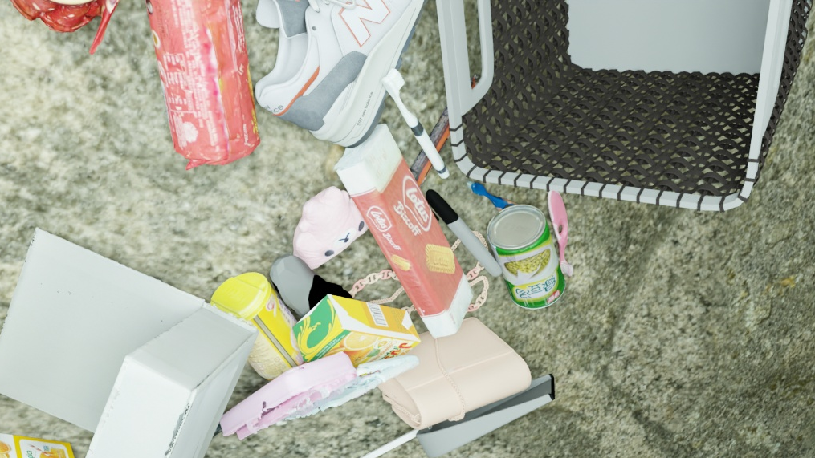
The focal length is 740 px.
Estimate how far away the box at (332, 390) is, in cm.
75.8
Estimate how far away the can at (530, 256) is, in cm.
86.4
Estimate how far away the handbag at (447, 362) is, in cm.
83.3
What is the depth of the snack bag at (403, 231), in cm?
74.9
